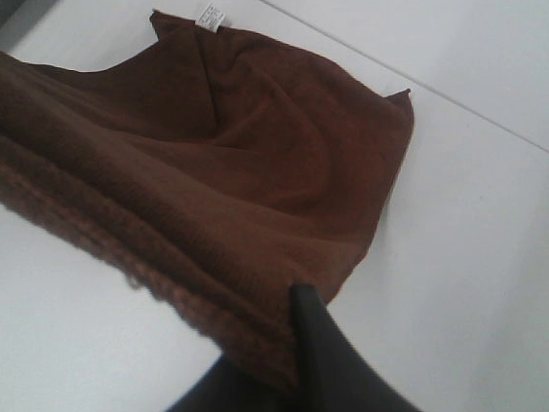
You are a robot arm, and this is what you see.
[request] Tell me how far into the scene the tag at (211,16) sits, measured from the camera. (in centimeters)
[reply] The camera is 55.9 cm from the tag at (211,16).
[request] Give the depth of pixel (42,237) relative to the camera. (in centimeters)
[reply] Estimated at 49.6 cm.
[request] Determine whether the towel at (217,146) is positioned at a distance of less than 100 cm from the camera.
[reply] Yes.
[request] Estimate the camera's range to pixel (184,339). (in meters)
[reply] Roughly 0.460 m from the viewpoint.
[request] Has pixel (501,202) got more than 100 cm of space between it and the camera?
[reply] No.
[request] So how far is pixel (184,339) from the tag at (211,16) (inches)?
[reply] It's about 14.0 in.
